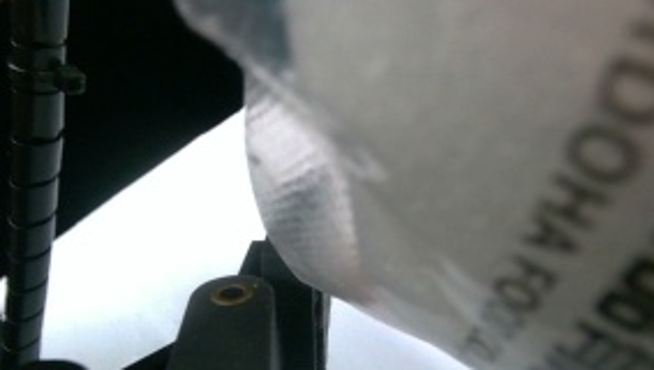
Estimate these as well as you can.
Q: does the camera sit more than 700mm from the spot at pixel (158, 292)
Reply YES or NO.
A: NO
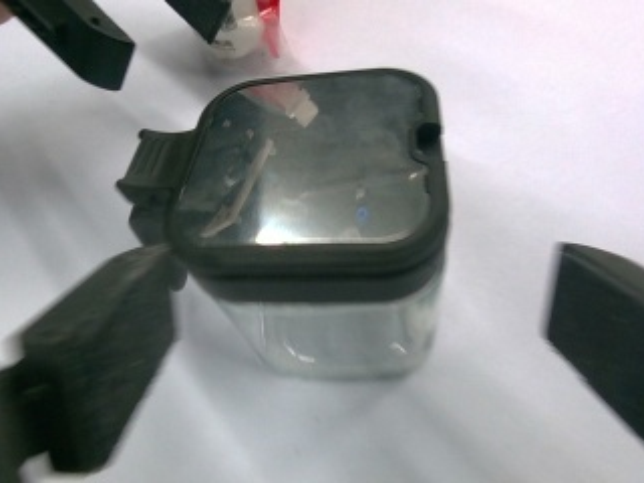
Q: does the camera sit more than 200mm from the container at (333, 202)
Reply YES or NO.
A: NO
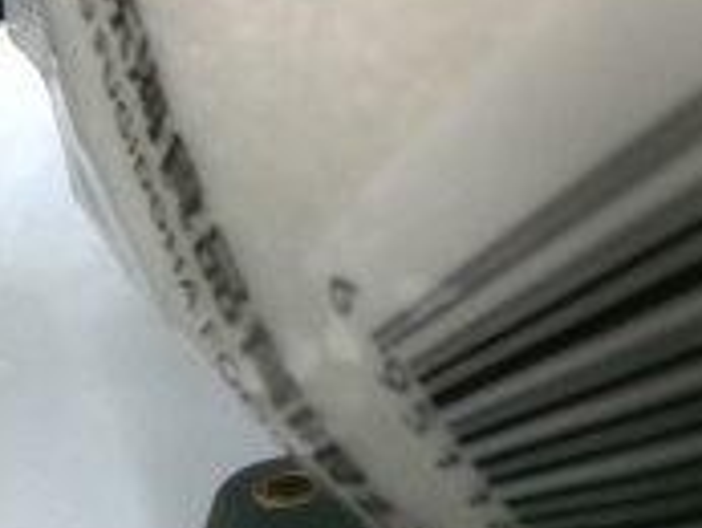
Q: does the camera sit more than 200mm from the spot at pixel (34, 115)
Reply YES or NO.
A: YES
